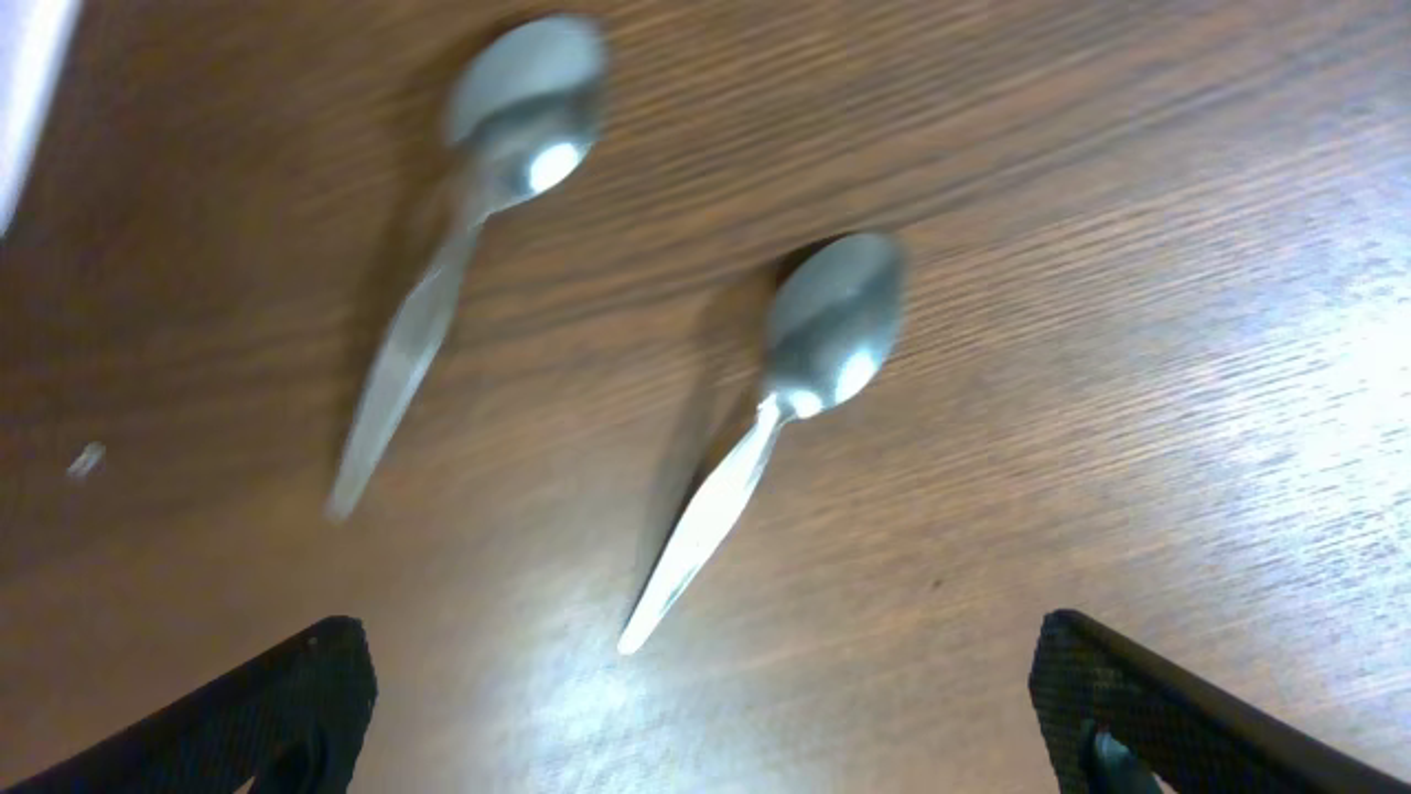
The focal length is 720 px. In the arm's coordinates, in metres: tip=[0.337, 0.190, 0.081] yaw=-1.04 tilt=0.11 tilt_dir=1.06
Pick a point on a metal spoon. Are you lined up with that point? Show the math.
Metal spoon: pixel (834, 316)
Spot straight below the gripper: (724, 406)
Gap right in the picture ≈ 0.024 m
Gap up in the picture ≈ 0.025 m
Picture right, in the arm's axes = (cos(yaw), sin(yaw)) = (cos(-1.04), sin(-1.04)) = (0.506, -0.862)
Picture up, in the arm's axes = (-sin(yaw), cos(yaw)) = (0.862, 0.506)
Move = gap right × picture right + gap up × picture up = 0.024 × (0.506, -0.862) + 0.025 × (0.862, 0.506) = (0.034, -0.008) m
Target = tip + move = (0.337, 0.190) + (0.034, -0.008) = (0.371, 0.182) m
Distance to move = √(0.034² + (-0.008)²) = 0.035 m
Lined up (within 0.02 m)? 0.035 ≥ 0.02, so no
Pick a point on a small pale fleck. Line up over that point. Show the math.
Small pale fleck: pixel (91, 455)
Spot straight below the gripper: (724, 406)
Gap right in the picture ≈ -0.169 m
Gap up in the picture ≈ -0.019 m
Picture right, in the arm's axes = (cos(yaw), sin(yaw)) = (cos(-1.04), sin(-1.04)) = (0.506, -0.862)
Picture up, in the arm's axes = (-sin(yaw), cos(yaw)) = (0.862, 0.506)
Move = gap right × picture right + gap up × picture up = -0.169 × (0.506, -0.862) + (-0.019) × (0.862, 0.506) = (-0.102, 0.136) m
Target = tip + move = (0.337, 0.190) + (-0.102, 0.136) = (0.235, 0.326) m
Distance to move = √((-0.102)² + 0.136²) = 0.170 m
Lined up before moving (within 0.02 m)? 0.170 ≥ 0.02, so no
